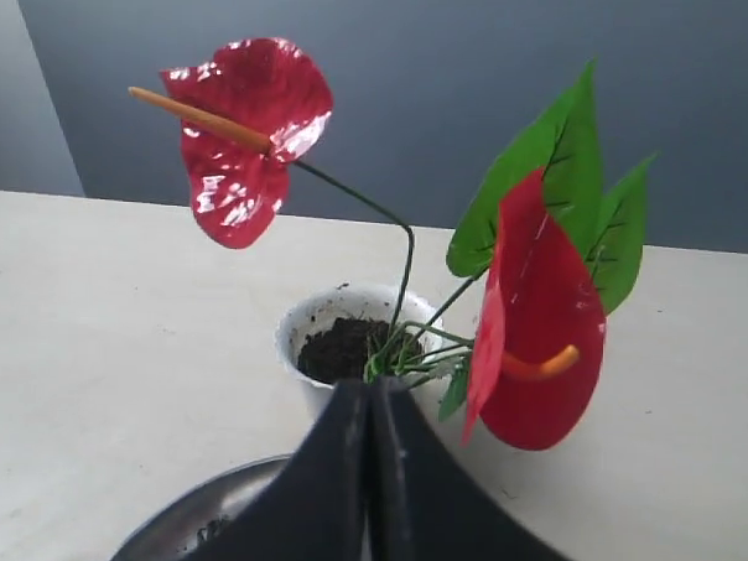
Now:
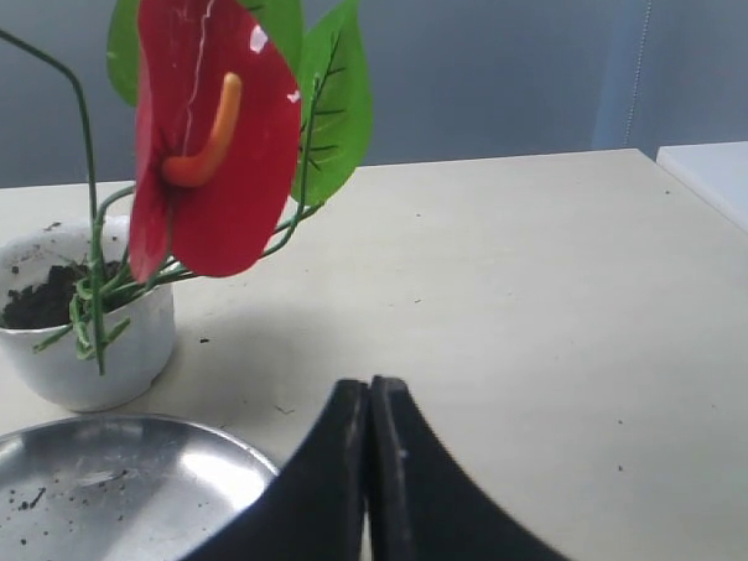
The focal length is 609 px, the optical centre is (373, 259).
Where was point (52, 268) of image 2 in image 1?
[337, 319]
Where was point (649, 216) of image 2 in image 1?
out of view
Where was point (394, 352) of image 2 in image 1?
[614, 461]
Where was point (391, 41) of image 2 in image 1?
[653, 106]
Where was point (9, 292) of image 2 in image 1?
[306, 336]
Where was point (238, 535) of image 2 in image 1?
on the gripper
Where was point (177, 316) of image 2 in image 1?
hidden
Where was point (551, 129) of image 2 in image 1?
out of view
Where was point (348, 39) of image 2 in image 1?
[634, 199]
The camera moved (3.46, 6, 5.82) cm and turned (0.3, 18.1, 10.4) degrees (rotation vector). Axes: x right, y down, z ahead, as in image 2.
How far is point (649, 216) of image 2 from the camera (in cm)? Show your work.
In image 1: out of view, so can't triangulate
Depth by eye ≈ 53.6 cm
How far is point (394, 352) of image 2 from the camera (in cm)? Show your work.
In image 1: (614, 461)
Lens distortion: small
Corrected for the turn = (614, 461) rotated by (-0.3, -18.1, -10.4) degrees = (441, 422)
Disparity in y = 422 − 352 = 70 px
Pixels from centre = 422 − 259 = 163 px
Depth = (focal length × move down − pixels from centre × move ahead) / disparity = (609 × 6 − 163 × 5.82) / 70 = (3654 − 948.66) / 70 = 2705.34 / 70 = 38.6 cm
